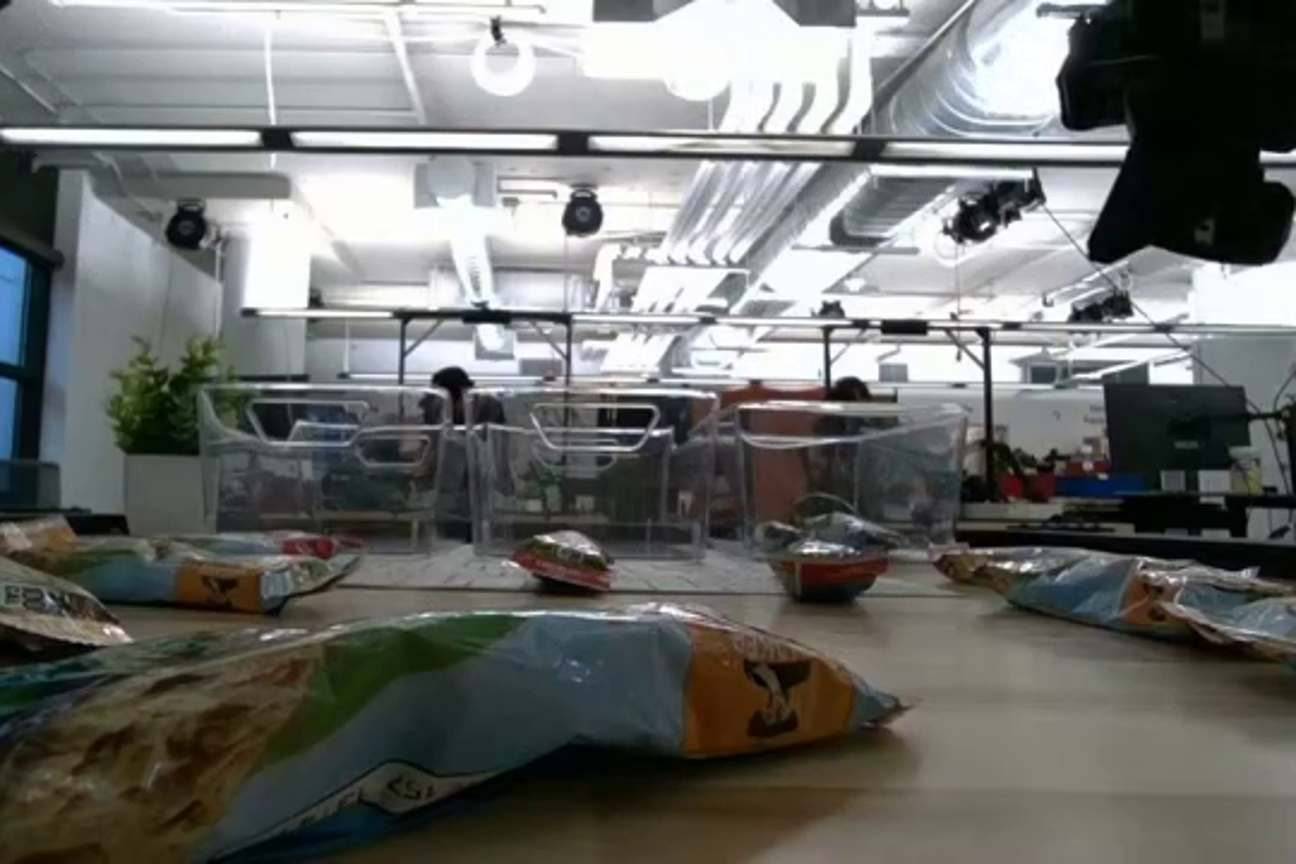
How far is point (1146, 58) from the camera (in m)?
0.391
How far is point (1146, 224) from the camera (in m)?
0.363
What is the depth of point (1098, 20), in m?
0.392
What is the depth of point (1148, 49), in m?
0.388
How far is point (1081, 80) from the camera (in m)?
0.417
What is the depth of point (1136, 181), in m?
0.370
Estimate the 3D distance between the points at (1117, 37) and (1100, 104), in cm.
3.9
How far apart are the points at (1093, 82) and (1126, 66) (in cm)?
1.7
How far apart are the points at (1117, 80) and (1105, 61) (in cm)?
1.5
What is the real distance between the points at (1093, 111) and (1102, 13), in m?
0.056
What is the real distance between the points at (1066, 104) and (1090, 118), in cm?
1.6
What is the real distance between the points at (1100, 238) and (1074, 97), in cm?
10.6
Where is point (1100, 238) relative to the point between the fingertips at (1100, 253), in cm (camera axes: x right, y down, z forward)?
-0.1, -0.6, -0.2
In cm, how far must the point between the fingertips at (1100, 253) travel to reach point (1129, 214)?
2.0
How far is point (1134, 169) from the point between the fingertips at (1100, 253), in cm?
4.1
